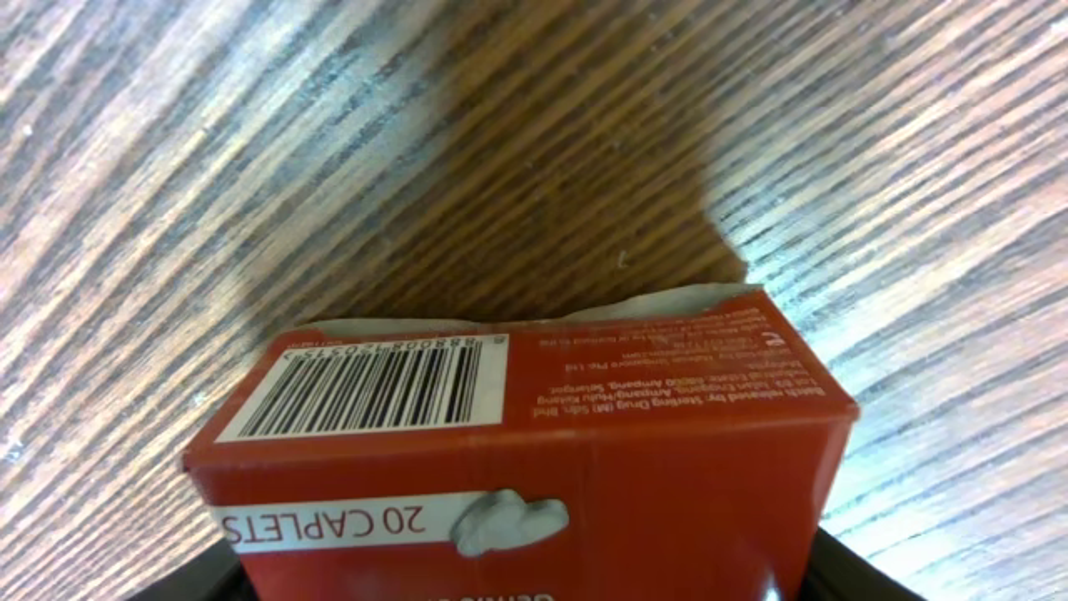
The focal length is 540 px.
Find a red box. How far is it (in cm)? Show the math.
Position in the image: (531, 461)
Endpoints: (185, 452), (843, 444)
Apparent size = sqrt((843 - 185)^2 + (452 - 444)^2) = 658 px
Actual size ≈ 6.7 cm
Depth = focal length * actual size / apparent size = 540 * 6.7 / 658 = 5.5 cm
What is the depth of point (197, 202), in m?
0.074
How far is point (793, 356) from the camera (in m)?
0.061
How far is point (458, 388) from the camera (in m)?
0.061
